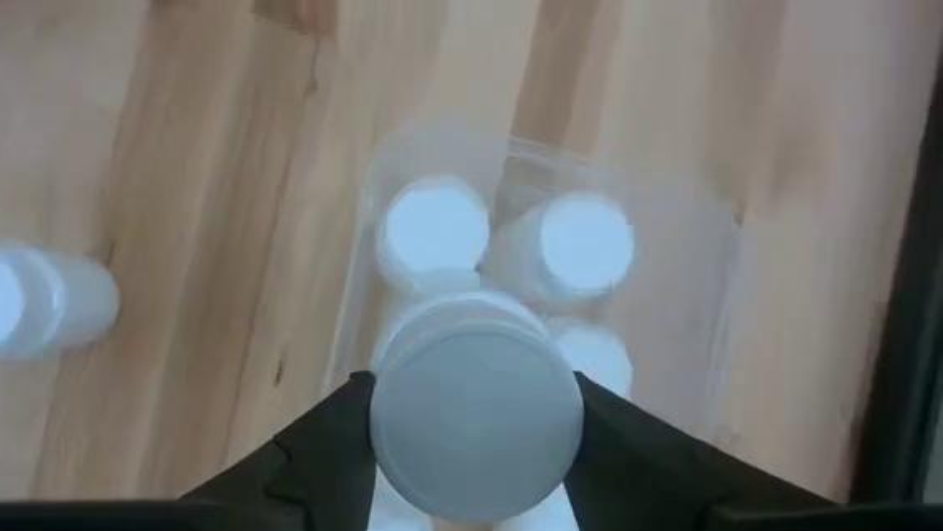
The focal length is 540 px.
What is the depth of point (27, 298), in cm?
17.1
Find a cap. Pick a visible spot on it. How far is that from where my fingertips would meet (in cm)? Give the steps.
Where the fingertips would meet: pixel (467, 393), depth ≈ 10.9 cm
Cap: pixel (477, 402), depth ≈ 8.9 cm
Ahead = object depth − fingertip depth = 8.9 − 10.9 = -2.0 cm
Right of the fingertips ≈ 0.0 cm
Down from the fingertips ≈ -0.2 cm
Total distance = √(ahead² + right² + down²) = √((-2.0)² + 0.0² + (-0.2)²) = 2.0 cm
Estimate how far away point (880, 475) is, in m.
0.276
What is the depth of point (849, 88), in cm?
28.6
